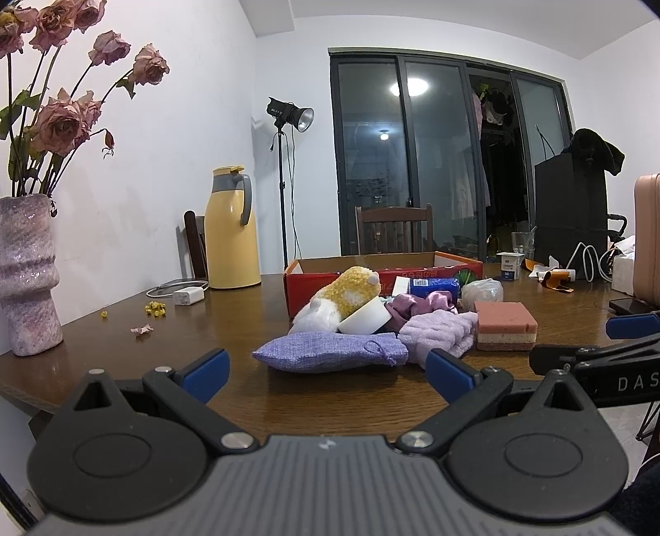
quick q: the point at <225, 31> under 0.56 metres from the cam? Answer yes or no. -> No
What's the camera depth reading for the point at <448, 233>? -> The camera is 2.35 metres from the point at <448, 233>.
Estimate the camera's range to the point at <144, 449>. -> 0.05 metres or so.
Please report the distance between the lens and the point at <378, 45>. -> Maybe 1.97 metres.
